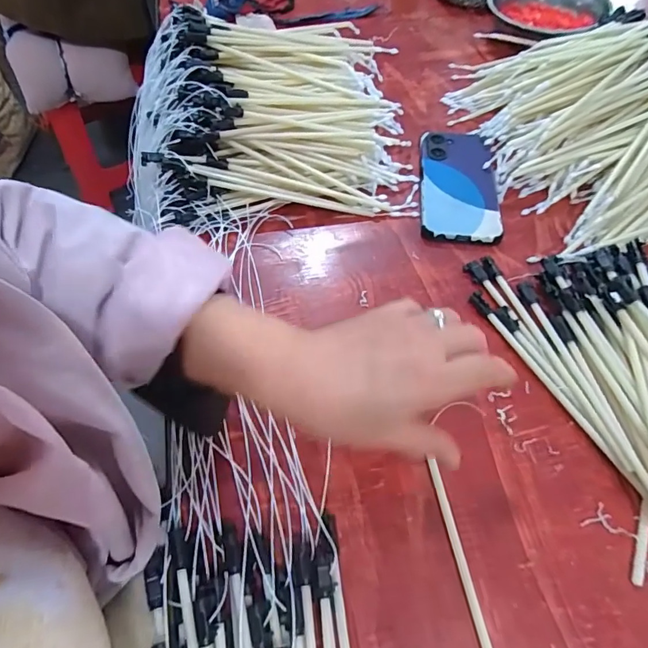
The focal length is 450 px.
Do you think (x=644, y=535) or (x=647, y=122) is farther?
(x=647, y=122)

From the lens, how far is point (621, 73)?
1.552ft

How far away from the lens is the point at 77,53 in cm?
93.8

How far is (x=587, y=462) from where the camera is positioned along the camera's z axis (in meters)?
0.357

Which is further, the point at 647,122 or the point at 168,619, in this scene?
the point at 647,122

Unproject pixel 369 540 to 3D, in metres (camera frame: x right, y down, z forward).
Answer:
(0.029, 0.145, 0.327)

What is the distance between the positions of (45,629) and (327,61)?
567mm

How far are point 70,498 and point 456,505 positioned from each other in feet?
0.843

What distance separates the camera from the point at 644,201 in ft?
1.496

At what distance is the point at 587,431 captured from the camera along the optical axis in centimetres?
36.4

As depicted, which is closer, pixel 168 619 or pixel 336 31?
pixel 168 619

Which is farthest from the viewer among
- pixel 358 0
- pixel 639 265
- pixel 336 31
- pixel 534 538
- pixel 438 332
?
pixel 358 0

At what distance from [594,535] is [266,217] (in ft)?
1.234

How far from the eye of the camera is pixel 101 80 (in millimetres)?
988

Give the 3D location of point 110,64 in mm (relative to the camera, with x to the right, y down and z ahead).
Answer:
(-512, -622, 972)

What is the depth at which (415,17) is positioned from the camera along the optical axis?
0.693m

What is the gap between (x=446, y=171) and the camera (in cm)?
50.3

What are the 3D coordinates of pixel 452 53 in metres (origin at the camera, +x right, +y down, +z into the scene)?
(0.189, -0.409, 0.654)

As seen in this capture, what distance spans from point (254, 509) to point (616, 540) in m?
0.243

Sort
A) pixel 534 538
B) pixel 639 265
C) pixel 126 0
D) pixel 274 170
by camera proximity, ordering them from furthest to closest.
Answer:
1. pixel 126 0
2. pixel 274 170
3. pixel 639 265
4. pixel 534 538

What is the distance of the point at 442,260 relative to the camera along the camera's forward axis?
0.451 metres

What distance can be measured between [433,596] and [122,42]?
116.5 centimetres

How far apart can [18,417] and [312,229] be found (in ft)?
1.160
